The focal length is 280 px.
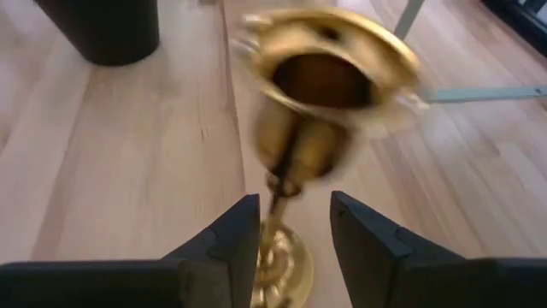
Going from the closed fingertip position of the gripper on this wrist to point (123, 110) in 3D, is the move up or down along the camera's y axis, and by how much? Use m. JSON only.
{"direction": "up", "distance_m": 0.058}

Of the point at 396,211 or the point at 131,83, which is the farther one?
the point at 131,83

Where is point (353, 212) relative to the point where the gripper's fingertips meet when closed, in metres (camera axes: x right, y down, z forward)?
(0.015, -0.001, -0.025)

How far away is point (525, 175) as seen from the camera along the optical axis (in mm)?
234

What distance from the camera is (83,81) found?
0.263 m

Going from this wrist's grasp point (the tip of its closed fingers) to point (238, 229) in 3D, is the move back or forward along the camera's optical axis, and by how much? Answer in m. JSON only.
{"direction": "back", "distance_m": 0.038}

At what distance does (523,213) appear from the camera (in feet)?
0.700

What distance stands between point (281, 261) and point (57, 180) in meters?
0.174

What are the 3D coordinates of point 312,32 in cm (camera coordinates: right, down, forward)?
(1.1, -3.2, 7.2)

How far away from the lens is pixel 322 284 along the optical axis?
0.175m

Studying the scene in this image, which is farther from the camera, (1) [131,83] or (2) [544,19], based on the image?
(2) [544,19]

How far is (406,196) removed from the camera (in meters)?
0.215

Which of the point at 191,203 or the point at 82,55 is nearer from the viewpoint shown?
the point at 191,203

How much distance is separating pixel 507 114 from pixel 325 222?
0.233 meters

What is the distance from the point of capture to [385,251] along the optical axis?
6.5 cm

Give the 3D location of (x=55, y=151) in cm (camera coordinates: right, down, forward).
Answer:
(-17.1, -0.3, 21.7)

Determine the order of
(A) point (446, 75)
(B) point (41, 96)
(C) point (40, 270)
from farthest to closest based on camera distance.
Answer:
1. (A) point (446, 75)
2. (B) point (41, 96)
3. (C) point (40, 270)

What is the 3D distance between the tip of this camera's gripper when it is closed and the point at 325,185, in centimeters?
11.2

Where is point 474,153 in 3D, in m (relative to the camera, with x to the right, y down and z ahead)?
(0.182, -0.001, 0.244)

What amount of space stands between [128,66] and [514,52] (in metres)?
0.452

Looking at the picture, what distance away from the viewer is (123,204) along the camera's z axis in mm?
196

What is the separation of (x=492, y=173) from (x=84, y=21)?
36.8cm

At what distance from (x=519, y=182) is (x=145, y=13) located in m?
0.360

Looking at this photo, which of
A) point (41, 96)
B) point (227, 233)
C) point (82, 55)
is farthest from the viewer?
point (82, 55)

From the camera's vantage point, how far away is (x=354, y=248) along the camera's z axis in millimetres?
82

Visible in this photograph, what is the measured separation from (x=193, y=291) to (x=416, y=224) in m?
0.207

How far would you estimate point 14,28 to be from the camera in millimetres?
303
